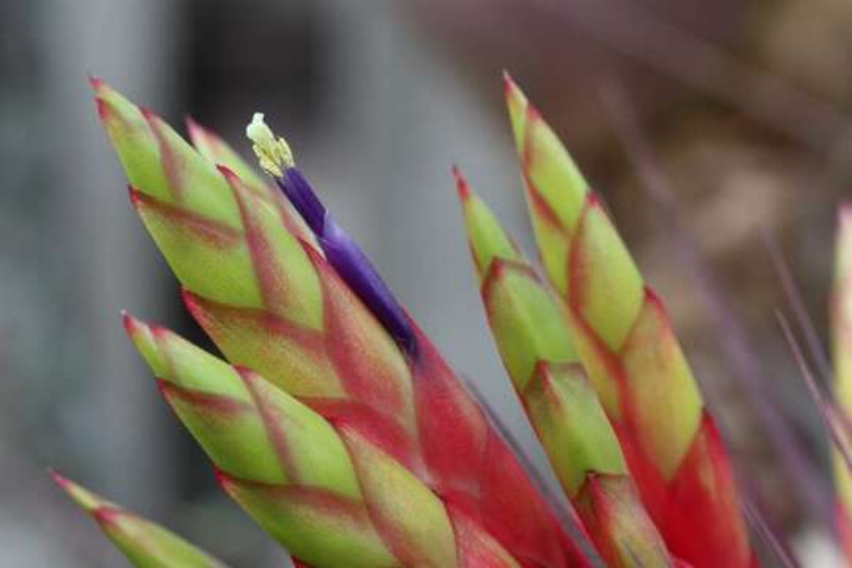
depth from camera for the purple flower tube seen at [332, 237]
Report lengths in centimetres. About 24.7 centimetres
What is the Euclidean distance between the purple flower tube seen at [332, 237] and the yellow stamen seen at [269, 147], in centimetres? About 1.3 centimetres
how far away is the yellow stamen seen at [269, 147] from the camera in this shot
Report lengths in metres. About 0.250 metres
